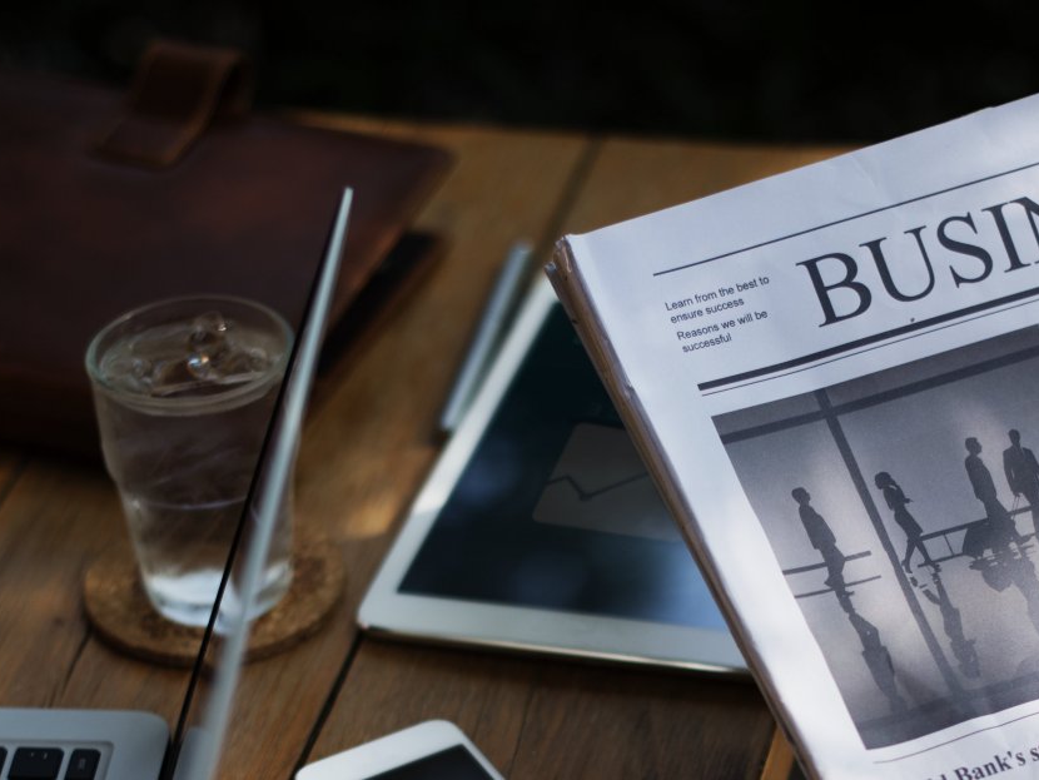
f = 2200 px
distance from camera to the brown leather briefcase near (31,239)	0.962 meters
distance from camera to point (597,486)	0.870 meters
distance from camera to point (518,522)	0.854 meters
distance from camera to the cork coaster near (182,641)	0.807 meters
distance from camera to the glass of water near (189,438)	0.793 meters
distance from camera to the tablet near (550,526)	0.850 meters
